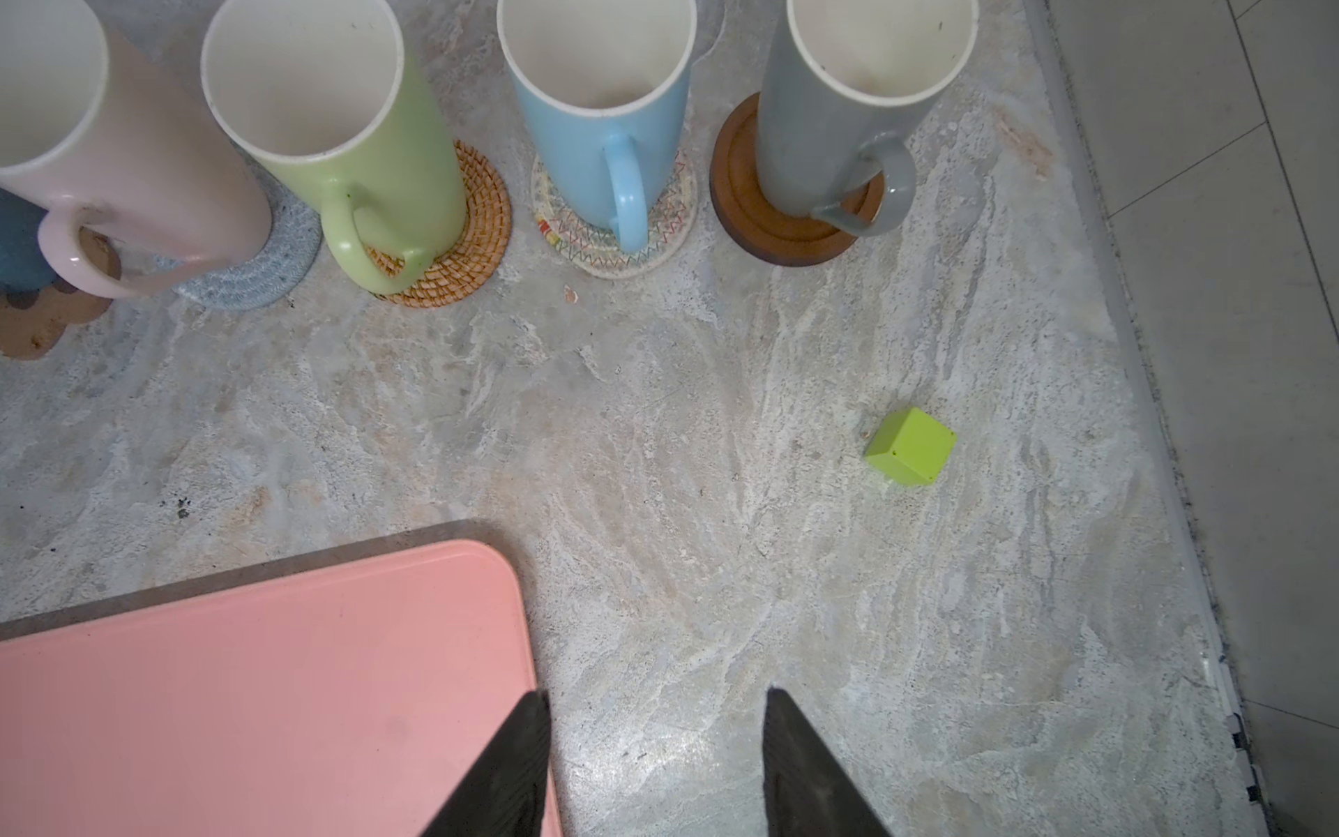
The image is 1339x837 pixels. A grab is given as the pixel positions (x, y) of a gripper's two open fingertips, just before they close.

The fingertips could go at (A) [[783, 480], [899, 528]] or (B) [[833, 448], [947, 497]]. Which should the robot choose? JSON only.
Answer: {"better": "B", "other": "misses"}

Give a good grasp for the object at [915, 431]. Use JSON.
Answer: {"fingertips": [[858, 425], [923, 496]]}

